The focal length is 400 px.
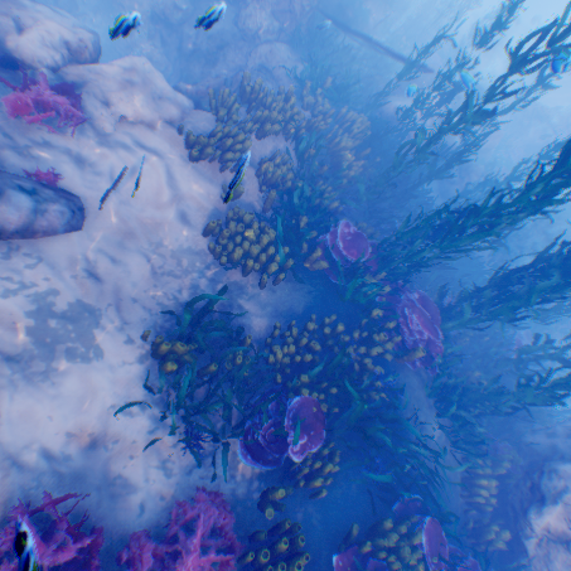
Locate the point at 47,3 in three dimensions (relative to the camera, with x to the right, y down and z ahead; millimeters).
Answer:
(-8796, -10399, 14379)

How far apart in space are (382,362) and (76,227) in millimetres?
6430

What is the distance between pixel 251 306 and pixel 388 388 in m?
3.19

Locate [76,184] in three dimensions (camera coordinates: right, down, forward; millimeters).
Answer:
(-3733, -1793, 6993)

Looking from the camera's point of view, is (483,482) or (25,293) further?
(483,482)

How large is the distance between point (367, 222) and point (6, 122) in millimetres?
9021

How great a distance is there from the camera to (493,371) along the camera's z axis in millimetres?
11996

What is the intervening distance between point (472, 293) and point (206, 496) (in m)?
7.34

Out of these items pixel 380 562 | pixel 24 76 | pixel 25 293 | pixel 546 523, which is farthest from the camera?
pixel 546 523

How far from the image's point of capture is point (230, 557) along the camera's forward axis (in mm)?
5878

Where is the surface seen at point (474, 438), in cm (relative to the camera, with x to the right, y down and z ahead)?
(416, 338, 916)

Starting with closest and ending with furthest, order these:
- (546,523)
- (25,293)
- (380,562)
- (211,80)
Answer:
1. (25,293)
2. (380,562)
3. (546,523)
4. (211,80)

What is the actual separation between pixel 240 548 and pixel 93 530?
2166 millimetres

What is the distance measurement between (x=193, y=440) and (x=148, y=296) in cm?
262

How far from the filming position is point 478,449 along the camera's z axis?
933 centimetres

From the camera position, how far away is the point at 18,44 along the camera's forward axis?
24.0 feet

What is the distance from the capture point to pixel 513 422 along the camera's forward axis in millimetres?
11327

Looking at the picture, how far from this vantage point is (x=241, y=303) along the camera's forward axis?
828 cm

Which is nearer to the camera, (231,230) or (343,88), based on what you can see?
(231,230)

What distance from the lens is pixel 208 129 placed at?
9087mm

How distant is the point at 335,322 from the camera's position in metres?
8.68

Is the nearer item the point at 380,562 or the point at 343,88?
the point at 380,562

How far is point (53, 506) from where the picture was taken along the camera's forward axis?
484 centimetres
